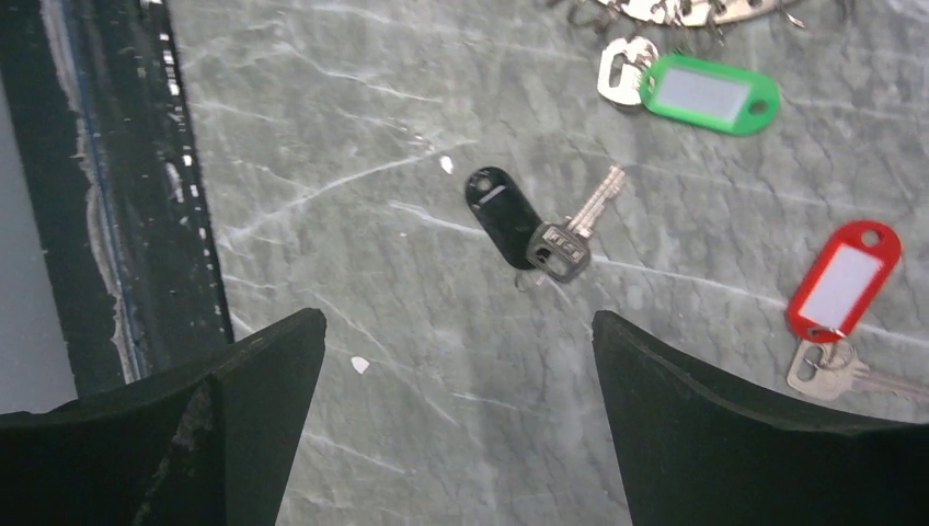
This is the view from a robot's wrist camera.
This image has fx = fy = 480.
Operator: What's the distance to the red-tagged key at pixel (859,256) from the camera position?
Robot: Close to 171 millimetres.
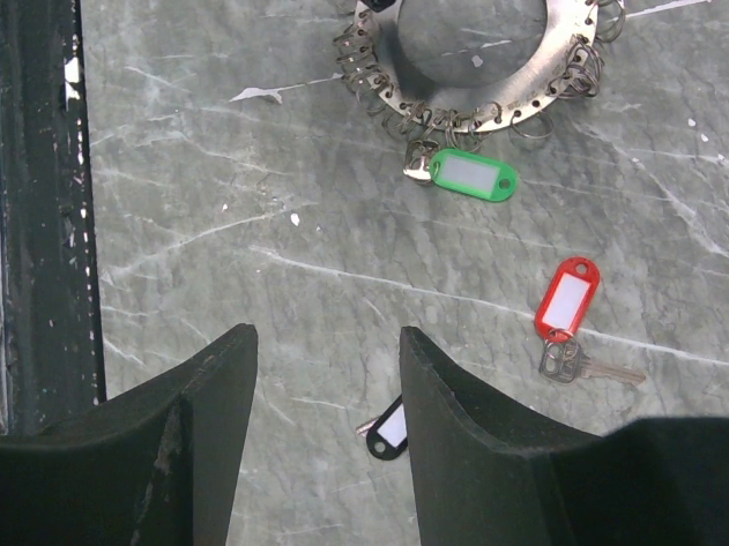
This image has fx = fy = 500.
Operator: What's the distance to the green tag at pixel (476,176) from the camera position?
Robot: Close to 281 millimetres.
